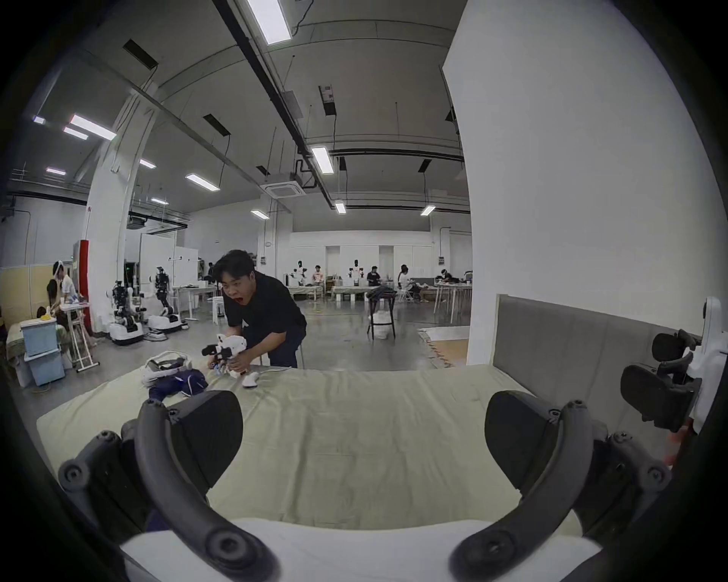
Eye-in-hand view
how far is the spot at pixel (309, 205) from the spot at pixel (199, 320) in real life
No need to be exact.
approximately 6.0 m
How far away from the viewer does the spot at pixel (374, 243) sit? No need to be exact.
approximately 7.9 m
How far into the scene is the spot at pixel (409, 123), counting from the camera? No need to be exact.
approximately 4.8 m
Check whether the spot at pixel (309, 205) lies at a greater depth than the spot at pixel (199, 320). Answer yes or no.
yes
